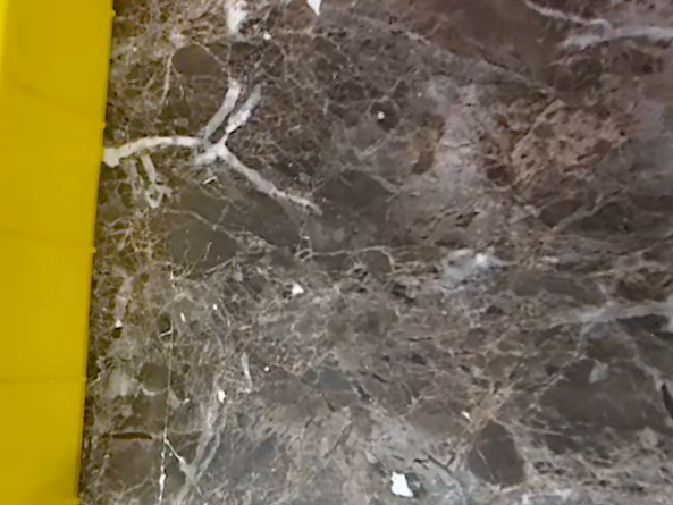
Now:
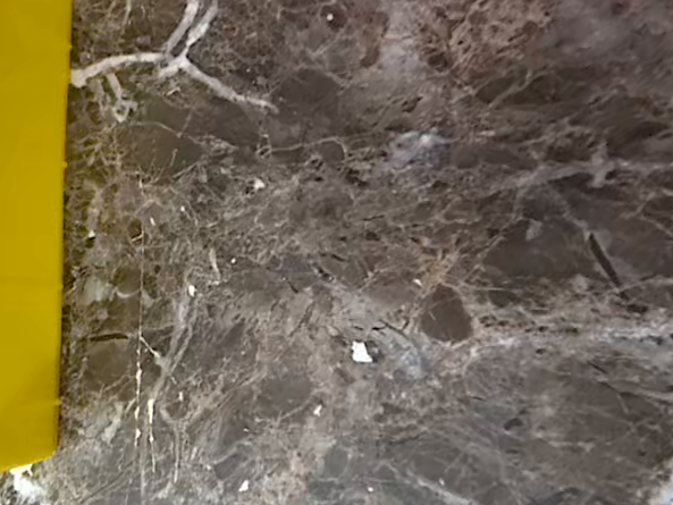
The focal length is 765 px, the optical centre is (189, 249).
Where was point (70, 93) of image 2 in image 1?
[103, 172]
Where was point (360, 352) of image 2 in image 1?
[400, 484]
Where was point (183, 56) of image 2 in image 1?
[221, 143]
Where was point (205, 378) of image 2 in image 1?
[232, 492]
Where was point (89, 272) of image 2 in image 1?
[114, 364]
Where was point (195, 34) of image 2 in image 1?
[236, 121]
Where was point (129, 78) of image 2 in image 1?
[164, 162]
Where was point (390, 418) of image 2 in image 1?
out of view
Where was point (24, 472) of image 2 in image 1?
out of view
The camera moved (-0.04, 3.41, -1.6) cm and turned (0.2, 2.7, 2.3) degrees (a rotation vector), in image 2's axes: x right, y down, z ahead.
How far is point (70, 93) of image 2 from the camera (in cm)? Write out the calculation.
Match in image 1: (103, 172)
Lens distortion: small, but non-square pixels can throw off triangulation
Estimated depth ≈ 31.2 cm
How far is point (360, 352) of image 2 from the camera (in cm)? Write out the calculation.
Match in image 1: (400, 484)
Lens distortion: small, but non-square pixels can throw off triangulation
Estimated depth ≈ 25.5 cm
